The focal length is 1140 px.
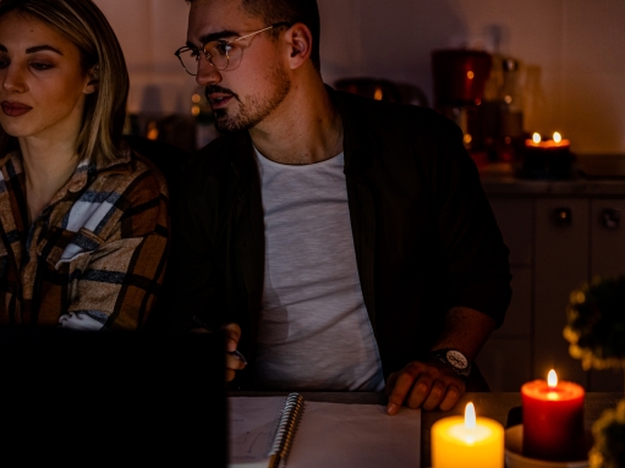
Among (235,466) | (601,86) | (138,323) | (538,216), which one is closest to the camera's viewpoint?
(235,466)

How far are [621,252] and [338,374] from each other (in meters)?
1.30

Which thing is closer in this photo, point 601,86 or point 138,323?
point 138,323

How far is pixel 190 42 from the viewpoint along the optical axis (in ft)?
6.33

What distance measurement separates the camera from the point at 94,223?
5.81 ft

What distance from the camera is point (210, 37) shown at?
6.29ft

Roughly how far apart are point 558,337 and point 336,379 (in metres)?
1.28

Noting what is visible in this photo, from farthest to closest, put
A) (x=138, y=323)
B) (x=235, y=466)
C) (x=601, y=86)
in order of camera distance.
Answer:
(x=601, y=86), (x=138, y=323), (x=235, y=466)

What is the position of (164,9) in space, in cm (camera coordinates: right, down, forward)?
(-44, -67, 338)

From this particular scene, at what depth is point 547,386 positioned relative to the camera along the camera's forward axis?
111cm

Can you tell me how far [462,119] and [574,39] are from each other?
18.8 inches

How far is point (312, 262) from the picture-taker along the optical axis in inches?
74.6

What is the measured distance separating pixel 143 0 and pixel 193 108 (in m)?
0.35

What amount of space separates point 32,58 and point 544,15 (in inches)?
77.1

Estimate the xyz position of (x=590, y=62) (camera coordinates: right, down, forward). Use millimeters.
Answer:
(812, -502, 3438)

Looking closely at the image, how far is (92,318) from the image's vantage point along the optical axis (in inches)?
66.9

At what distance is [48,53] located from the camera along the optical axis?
1.88 metres

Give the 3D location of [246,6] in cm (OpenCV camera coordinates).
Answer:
(-11, -39, 194)

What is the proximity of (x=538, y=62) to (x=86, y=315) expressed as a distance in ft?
6.90

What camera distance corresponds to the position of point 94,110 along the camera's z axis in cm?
190

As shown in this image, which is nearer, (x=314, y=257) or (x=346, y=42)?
(x=314, y=257)

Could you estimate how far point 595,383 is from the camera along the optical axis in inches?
118
